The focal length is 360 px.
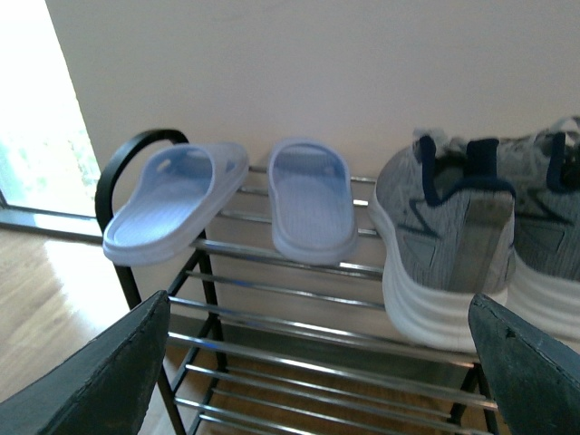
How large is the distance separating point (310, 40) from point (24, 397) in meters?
0.442

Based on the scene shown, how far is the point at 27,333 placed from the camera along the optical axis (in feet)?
3.303

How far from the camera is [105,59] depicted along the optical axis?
49.1cm

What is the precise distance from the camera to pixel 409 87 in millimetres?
426

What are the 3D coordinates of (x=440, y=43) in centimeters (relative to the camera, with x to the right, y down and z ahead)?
(16.6, -19.8, 39.6)

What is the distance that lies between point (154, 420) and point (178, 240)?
61.3cm

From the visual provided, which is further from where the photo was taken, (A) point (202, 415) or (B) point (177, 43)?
(A) point (202, 415)

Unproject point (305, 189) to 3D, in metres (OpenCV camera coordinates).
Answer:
(0.019, -0.039, 0.444)

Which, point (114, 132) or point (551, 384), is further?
point (114, 132)

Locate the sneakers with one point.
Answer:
[453,246]

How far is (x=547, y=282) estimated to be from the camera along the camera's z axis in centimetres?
22.8

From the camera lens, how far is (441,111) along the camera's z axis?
0.432 meters

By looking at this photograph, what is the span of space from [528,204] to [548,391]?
21.4 centimetres

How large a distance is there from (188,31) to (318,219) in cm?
28.9

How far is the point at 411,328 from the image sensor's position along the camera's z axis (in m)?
0.226

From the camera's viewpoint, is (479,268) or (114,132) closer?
(479,268)

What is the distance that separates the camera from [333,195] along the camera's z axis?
1.432 feet

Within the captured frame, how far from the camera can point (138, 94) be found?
1.665 feet
